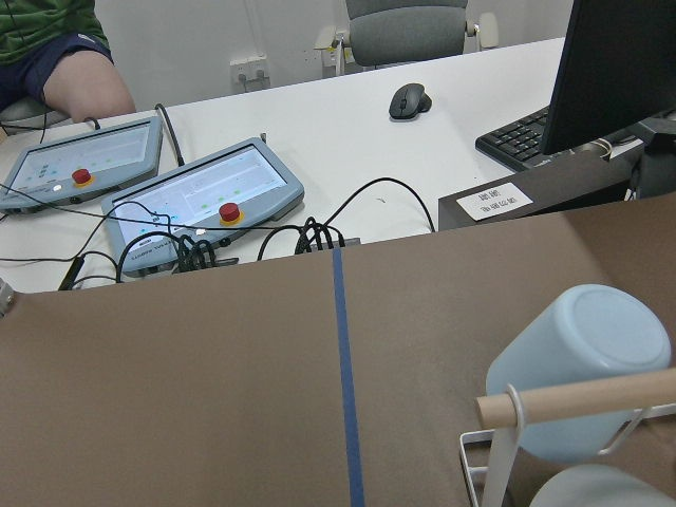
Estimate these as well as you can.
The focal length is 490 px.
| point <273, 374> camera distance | 43.6 centimetres. |
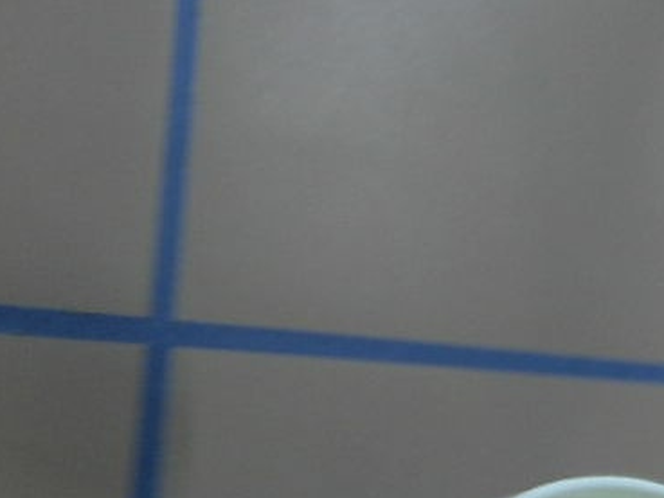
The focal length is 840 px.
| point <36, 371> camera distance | 28.8 centimetres. |
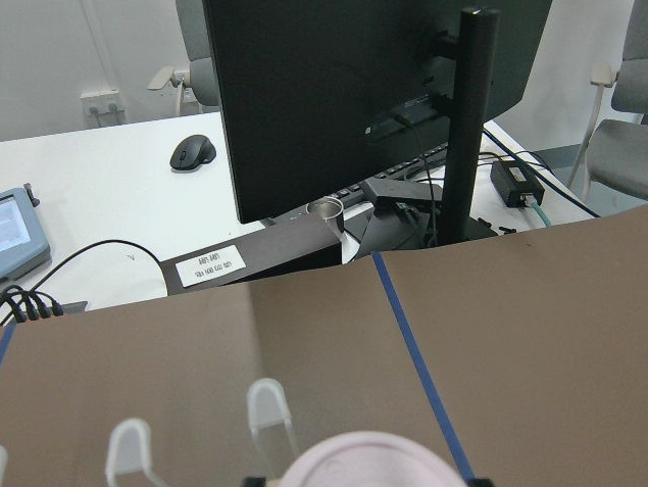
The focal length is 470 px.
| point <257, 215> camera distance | 55.6 centimetres. |
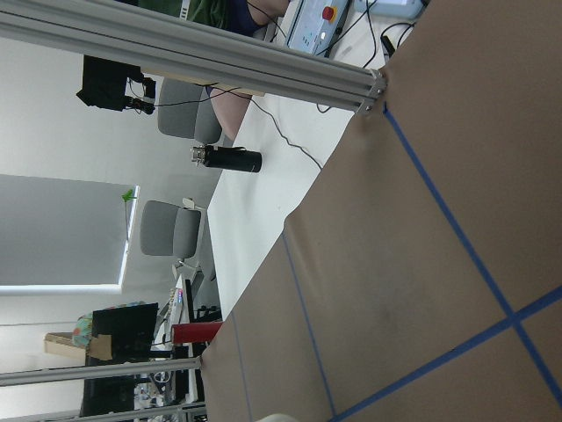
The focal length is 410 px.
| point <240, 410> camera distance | 110.5 centimetres. |
